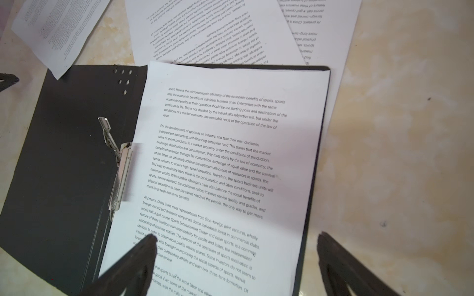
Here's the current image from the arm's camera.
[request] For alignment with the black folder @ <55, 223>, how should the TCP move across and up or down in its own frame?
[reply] Left: 26.6 cm, then down: 11.6 cm.
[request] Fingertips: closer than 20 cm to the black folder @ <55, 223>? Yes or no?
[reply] No.
